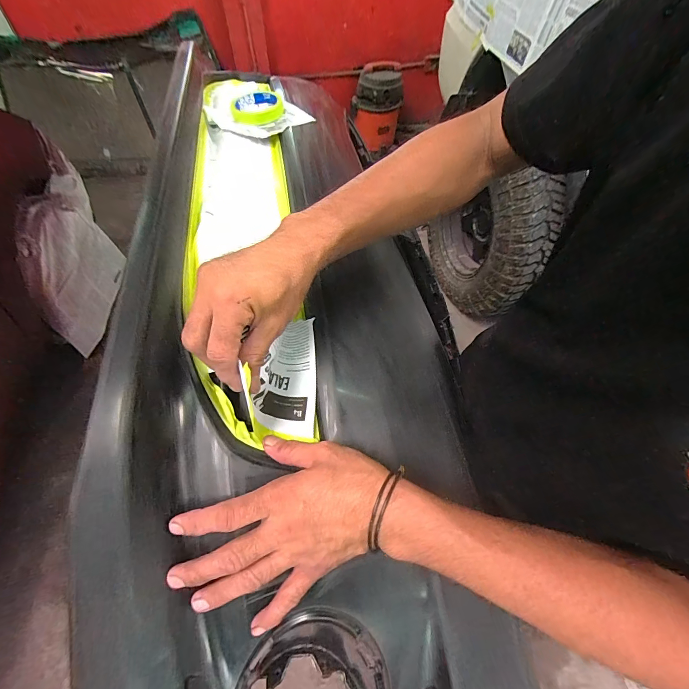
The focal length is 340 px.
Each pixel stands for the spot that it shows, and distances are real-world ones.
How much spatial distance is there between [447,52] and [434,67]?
2.597 ft

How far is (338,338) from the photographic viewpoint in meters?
0.394

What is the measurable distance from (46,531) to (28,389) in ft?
1.568

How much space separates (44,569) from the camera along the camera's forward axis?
104.9 cm

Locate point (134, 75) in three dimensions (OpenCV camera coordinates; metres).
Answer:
(-1.028, -1.314, 1.721)

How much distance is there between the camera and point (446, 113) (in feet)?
4.365

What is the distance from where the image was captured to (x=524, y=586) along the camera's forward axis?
0.756 ft

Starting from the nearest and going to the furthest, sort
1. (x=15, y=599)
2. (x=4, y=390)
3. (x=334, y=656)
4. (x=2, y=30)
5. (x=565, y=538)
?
(x=565, y=538), (x=334, y=656), (x=15, y=599), (x=4, y=390), (x=2, y=30)

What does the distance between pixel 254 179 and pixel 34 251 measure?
915 mm

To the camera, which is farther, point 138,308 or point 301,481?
point 138,308

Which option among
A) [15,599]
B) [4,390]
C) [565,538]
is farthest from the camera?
[4,390]

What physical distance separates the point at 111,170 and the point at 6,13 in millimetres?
657

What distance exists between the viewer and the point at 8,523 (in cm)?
106.7

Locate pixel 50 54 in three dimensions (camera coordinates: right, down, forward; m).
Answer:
(-1.292, -1.269, 1.539)

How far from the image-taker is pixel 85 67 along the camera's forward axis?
5.360ft

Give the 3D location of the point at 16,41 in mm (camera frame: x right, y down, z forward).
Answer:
(-1370, -1263, 1466)

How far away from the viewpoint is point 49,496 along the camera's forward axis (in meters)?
1.165

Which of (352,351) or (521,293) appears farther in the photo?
(521,293)

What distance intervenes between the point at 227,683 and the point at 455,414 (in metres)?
0.337

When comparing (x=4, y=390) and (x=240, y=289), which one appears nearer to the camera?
(x=240, y=289)

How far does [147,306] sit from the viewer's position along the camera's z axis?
38.4 centimetres

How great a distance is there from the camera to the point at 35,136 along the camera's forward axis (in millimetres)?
1113

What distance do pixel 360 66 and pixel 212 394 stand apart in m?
2.491
